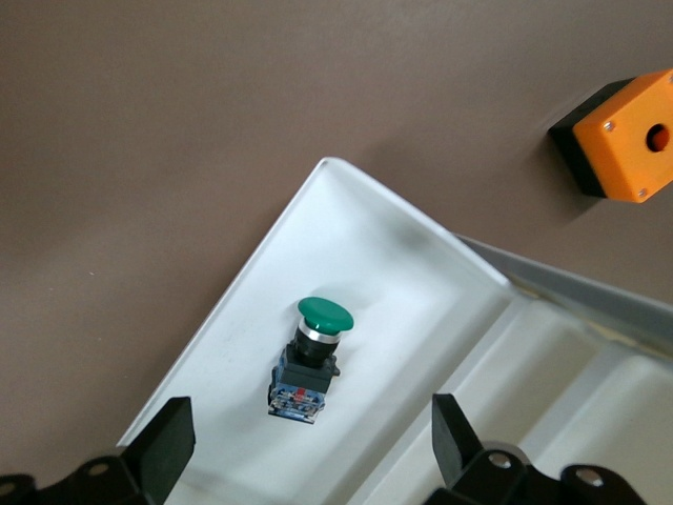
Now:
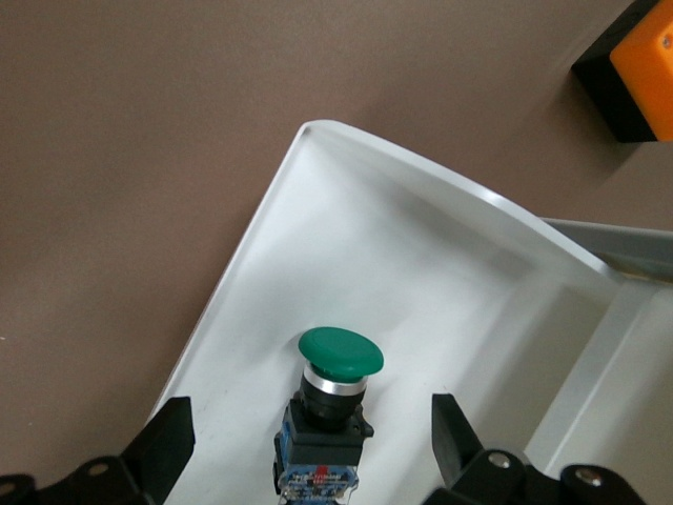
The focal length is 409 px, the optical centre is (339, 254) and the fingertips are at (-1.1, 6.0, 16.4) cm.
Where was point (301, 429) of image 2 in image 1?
[291, 361]
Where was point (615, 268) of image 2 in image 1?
[517, 286]
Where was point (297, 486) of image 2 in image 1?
[282, 399]
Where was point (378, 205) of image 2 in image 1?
[369, 222]
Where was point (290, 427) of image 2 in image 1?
[284, 360]
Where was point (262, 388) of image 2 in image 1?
[268, 333]
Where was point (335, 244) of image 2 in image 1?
[335, 243]
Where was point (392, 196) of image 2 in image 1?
[381, 218]
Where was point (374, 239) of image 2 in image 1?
[364, 244]
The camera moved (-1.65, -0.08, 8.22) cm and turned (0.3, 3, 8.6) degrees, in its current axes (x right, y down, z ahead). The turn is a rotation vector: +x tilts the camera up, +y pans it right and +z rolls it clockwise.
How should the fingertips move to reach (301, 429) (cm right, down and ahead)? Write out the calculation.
Match in image 1: (291, 361)
Lens distortion: small
Corrected for the turn = (291, 361) rotated by (-0.3, -3, -8.6) degrees = (286, 372)
Shift in y = 372 - 429 = -57 px
Pixels from centre = 372 - 254 = 118 px
Depth = (focal length × move down - pixels from centre × move ahead) / shift = (409 × (-0.08) - 118 × 8.22) / (-57) = (-32.72 - 969.96) / (-57) = -1002.68 / (-57) = 17.6 cm
Right of the camera = (x - centre x) × depth / focal length = (301 - 339) × 17.6 / 409 = -1.6 cm
Down from the camera = (y - centre y) × depth / focal length = (429 - 254) × 17.6 / 409 = 7.5 cm
Offset = (right, down, depth) - fingertips = (-1.6, 7.5, 17.6) - (-1.1, 6.0, 16.4) = (-0.5, 1.5, 1.2) cm
Between the fingers? maybe
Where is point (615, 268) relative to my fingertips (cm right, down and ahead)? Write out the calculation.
Match in image 1: (517, 286)
Lens distortion: small
Corrected for the turn = (517, 286) rotated by (-0.3, -3, -8.6) degrees = (495, 263)
Shift in x = 495 - 615 = -120 px
Pixels from centre = 495 - 339 = 156 px
Depth = (focal length × move right - pixels from centre × move ahead) / shift = (409 × (-1.65) - 156 × 8.22) / (-120) = (-674.85 - 1282.32) / (-120) = -1957.17 / (-120) = 16.3 cm
Right of the camera ≈ 11.2 cm
Down from the camera ≈ 0.6 cm
Offset = (right, down, depth) - fingertips = (11.2, 0.6, 16.3) - (-1.1, 6.0, 16.4) = (12.3, -5.4, -0.1) cm
Between the fingers? no
